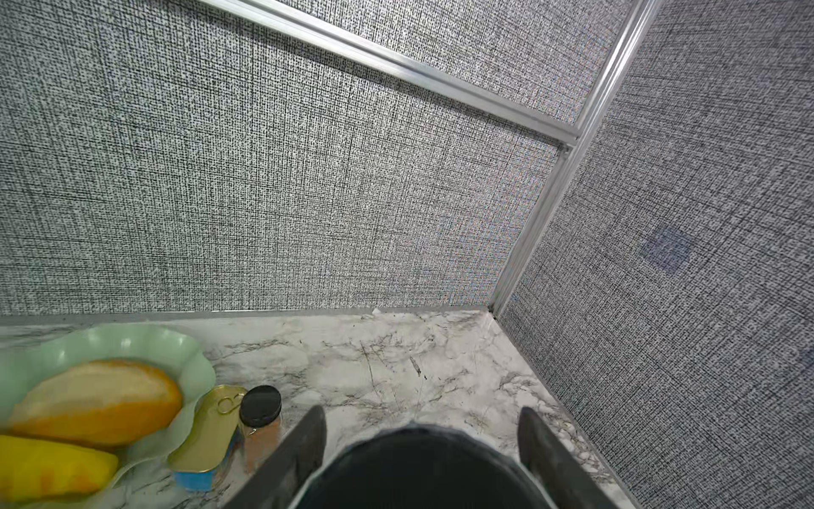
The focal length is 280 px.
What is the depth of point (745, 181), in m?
0.427
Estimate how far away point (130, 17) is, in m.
0.342
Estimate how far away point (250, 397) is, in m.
0.327
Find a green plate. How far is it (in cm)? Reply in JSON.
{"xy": [157, 345], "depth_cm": 40.2}
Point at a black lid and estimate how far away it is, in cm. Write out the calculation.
Location: (261, 401)
Opposite edges: (240, 406), (280, 406)
Size in pixels = 280 - 240 = 40 px
True size ≈ 4.3 cm
Distance from the camera = focal length * true size / size in pixels = 280 * 4.3 / 40 = 30.1 cm
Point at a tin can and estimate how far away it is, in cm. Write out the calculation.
Location: (199, 462)
Opposite edges: (192, 425), (234, 449)
Size in pixels = sqrt((234 - 192)^2 + (449 - 425)^2) = 48 px
True size ≈ 5.6 cm
Distance from the camera = focal length * true size / size in pixels = 280 * 5.6 / 48 = 32.7 cm
